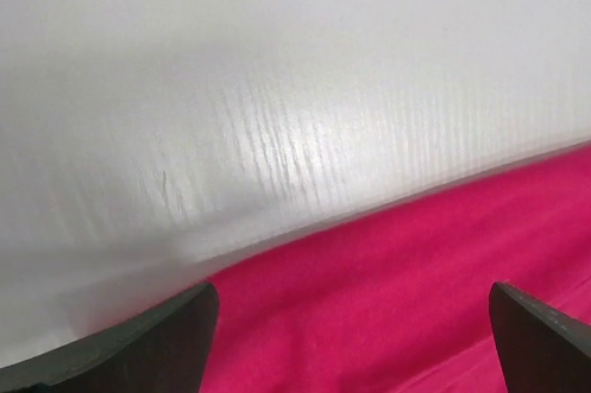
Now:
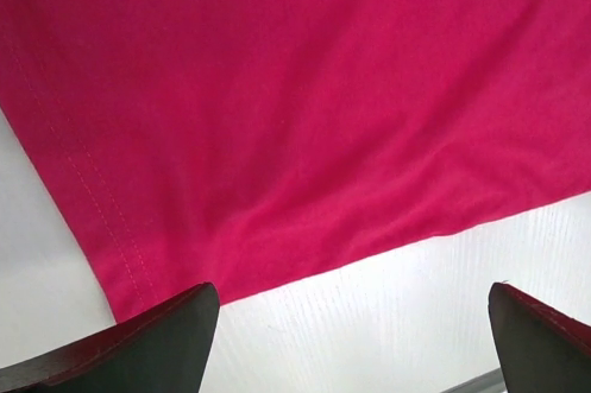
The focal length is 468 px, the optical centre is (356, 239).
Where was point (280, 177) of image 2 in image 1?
out of view
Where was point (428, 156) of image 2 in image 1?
out of view
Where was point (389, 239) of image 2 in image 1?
out of view
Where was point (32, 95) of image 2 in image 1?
out of view
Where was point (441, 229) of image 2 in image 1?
out of view
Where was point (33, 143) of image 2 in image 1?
out of view
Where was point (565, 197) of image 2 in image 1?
out of view
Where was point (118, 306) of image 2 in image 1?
out of view
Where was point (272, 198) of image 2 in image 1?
out of view
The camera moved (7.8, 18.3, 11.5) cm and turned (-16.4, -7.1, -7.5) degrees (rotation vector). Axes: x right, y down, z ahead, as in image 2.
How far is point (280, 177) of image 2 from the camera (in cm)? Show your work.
Match in image 1: out of view, so can't triangulate
Depth ≈ 21.6 cm
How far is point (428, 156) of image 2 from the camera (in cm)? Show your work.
Match in image 1: out of view, so can't triangulate
Depth ≈ 23.5 cm
